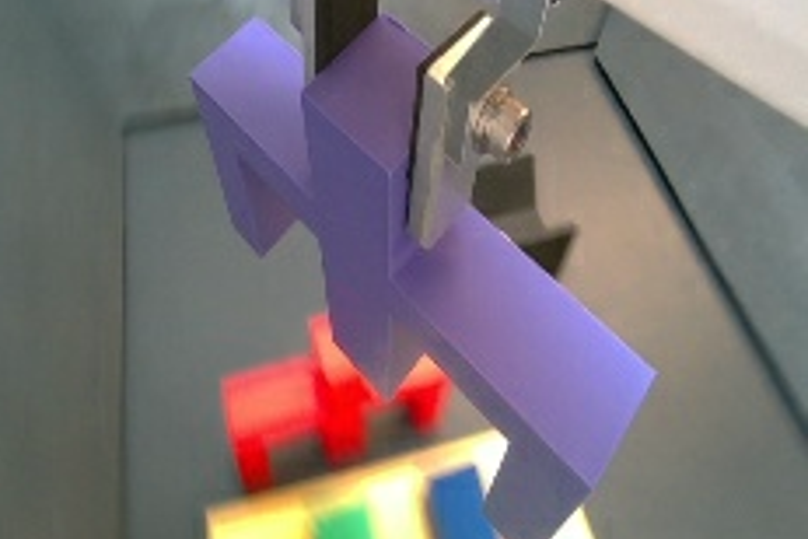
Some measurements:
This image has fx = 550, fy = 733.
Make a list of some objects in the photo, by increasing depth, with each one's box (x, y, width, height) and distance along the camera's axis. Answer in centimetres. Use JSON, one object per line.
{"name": "red plastic block", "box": [308, 315, 143, 147], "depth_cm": 36.1}
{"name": "red plastic block", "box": [220, 357, 98, 133], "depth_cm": 36.6}

